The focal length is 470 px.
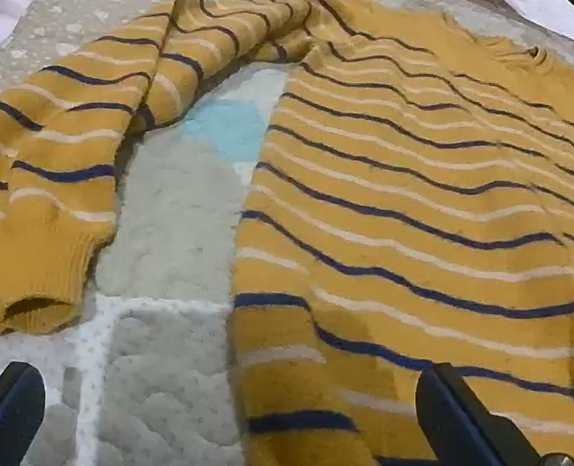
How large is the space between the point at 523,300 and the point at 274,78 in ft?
0.686

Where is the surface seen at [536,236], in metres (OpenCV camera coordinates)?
(0.129, 0.002, 0.218)

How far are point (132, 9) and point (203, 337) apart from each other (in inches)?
11.59

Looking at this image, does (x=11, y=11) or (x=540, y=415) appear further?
(x=11, y=11)

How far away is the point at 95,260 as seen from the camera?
171mm

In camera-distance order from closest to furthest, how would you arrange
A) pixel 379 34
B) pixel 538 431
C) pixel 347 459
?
pixel 347 459 < pixel 538 431 < pixel 379 34

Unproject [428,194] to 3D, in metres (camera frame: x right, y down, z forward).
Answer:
(0.076, -0.020, 0.243)

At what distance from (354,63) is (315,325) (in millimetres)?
231

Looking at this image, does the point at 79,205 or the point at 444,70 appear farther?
the point at 444,70

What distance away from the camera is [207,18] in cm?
31.7

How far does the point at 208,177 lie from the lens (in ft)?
0.738

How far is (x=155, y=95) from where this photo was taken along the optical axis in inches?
9.35

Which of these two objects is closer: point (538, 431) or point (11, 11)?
point (538, 431)

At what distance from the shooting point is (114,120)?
7.80 inches

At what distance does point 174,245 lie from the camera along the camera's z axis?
7.40 inches

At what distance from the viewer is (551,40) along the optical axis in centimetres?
56.0

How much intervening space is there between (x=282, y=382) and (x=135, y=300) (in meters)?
0.064

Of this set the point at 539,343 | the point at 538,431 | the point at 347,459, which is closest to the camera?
the point at 347,459

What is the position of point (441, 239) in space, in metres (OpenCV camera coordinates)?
(0.075, 0.003, 0.221)

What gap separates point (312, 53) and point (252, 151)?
0.368ft

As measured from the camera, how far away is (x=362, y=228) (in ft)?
0.702

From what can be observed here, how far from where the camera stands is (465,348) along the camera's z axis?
0.177 m

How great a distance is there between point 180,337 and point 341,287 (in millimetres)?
66
